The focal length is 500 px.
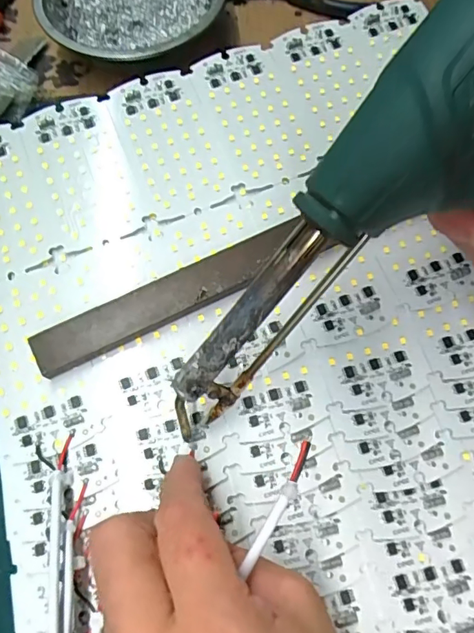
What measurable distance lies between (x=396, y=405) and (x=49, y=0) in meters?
0.34

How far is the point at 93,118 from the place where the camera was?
27.2 cm

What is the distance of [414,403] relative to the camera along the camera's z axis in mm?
238

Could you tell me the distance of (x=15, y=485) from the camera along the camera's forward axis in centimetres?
21.9

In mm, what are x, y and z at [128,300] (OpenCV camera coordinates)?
(-52, -7, 234)

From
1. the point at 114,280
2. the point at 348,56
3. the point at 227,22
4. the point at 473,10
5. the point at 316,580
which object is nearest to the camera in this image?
the point at 473,10

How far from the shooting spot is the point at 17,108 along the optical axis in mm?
337

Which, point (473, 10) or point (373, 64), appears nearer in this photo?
point (473, 10)

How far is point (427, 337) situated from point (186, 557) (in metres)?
0.15

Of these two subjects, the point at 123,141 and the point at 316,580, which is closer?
the point at 316,580

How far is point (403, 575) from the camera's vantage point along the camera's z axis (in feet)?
0.73

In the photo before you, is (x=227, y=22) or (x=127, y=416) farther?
(x=227, y=22)

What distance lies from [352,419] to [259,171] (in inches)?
5.37

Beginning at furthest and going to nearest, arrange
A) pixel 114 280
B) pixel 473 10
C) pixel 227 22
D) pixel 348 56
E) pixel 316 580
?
pixel 227 22 → pixel 348 56 → pixel 114 280 → pixel 316 580 → pixel 473 10

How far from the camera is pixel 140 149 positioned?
0.893 ft

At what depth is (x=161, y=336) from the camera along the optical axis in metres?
0.24

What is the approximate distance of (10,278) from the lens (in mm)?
246

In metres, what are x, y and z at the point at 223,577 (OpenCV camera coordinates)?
(-0.004, 0.080, 0.155)

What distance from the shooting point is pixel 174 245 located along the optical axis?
0.839 ft

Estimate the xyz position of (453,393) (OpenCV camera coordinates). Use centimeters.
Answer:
(10.2, 3.6, 24.1)

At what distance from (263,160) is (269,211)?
31 mm

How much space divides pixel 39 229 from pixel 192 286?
3.48 inches

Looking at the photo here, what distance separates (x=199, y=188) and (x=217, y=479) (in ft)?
0.48
